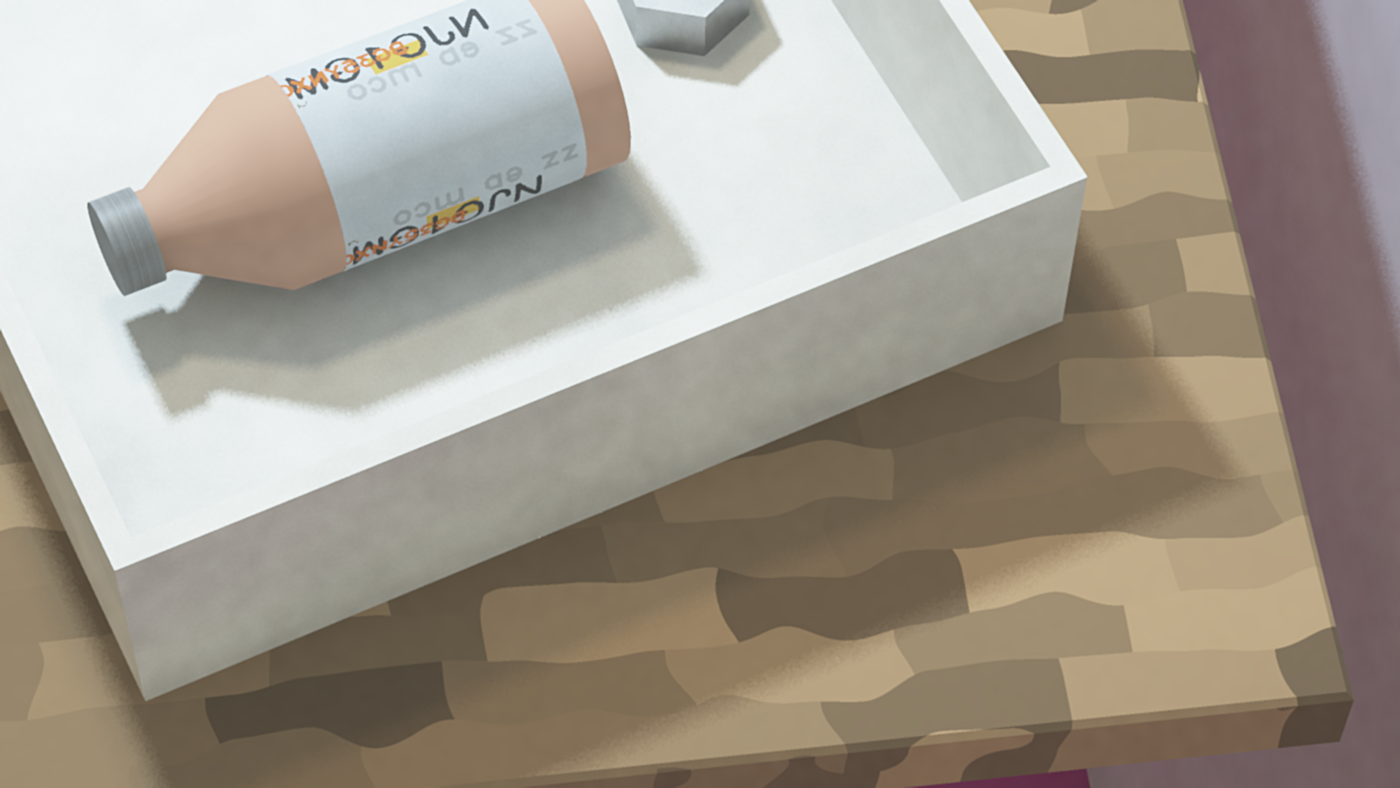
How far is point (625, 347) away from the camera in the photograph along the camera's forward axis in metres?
1.048

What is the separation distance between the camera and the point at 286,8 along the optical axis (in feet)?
3.943

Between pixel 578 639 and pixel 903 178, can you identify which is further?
pixel 903 178

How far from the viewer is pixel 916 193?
116.6 cm

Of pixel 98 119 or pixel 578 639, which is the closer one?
pixel 578 639

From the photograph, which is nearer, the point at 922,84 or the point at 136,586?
the point at 136,586

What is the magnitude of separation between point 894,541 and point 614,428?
9.4 cm

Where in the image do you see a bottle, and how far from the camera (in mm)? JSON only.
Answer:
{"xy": [375, 148], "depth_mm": 1102}

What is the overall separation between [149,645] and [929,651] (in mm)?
223

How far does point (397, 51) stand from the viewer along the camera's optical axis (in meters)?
1.115

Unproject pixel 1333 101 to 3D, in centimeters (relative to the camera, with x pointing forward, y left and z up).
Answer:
(139.3, -23.5, 10.9)

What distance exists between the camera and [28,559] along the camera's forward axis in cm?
109.5

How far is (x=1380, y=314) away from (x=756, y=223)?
30.2 centimetres

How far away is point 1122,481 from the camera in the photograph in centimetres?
111.5

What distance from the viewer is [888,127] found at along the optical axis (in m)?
1.180

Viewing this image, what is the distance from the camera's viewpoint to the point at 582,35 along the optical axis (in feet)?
3.676

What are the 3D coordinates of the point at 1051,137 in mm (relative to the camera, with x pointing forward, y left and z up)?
(1089, -102, 75)

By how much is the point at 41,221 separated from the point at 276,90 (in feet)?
0.322
